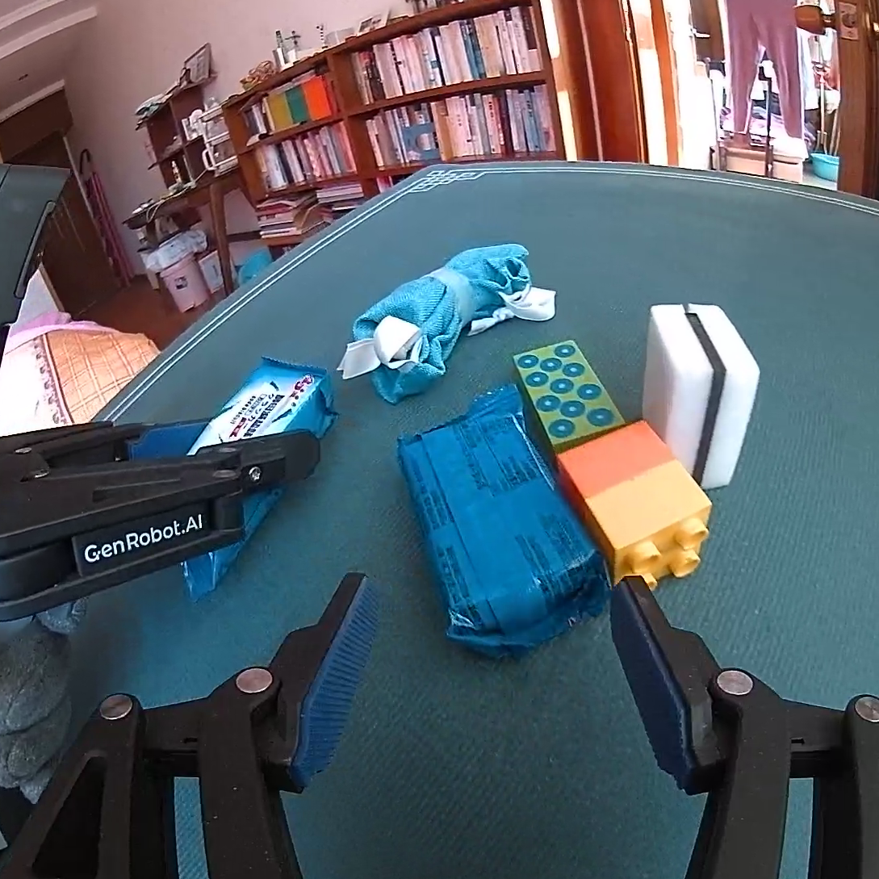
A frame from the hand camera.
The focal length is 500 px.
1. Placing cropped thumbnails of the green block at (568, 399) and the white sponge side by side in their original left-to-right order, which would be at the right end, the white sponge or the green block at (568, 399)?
the white sponge
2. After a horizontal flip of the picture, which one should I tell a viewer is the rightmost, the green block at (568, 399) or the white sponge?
the green block
